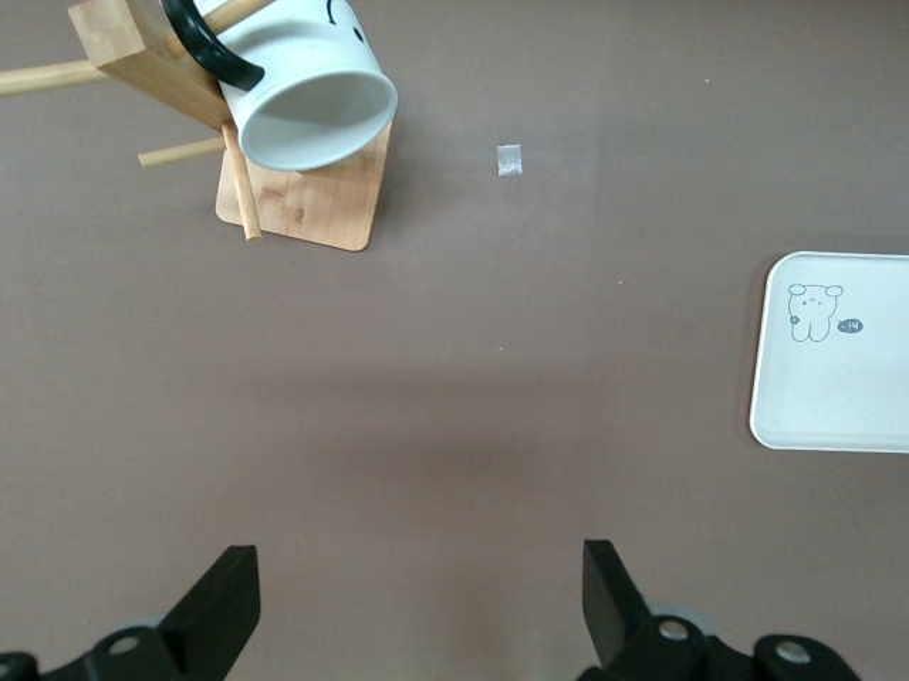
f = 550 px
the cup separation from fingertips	241 millimeters
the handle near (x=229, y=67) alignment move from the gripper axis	left 98 millimeters; up 184 millimeters
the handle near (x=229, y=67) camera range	256 millimeters
